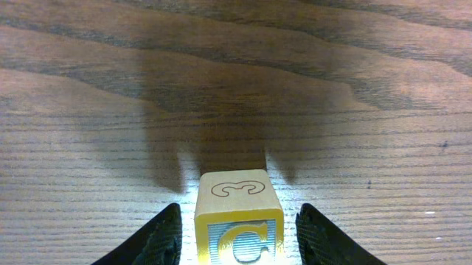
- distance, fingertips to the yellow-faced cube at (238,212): 20 mm
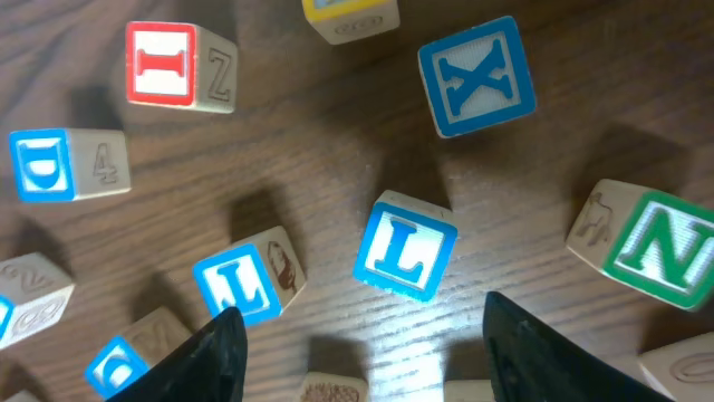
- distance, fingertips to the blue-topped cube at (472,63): 88 mm
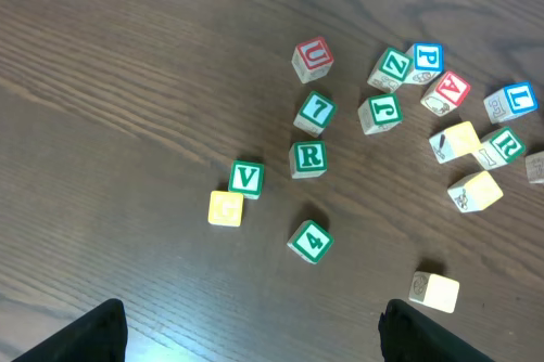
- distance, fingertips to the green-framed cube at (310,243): 240 mm
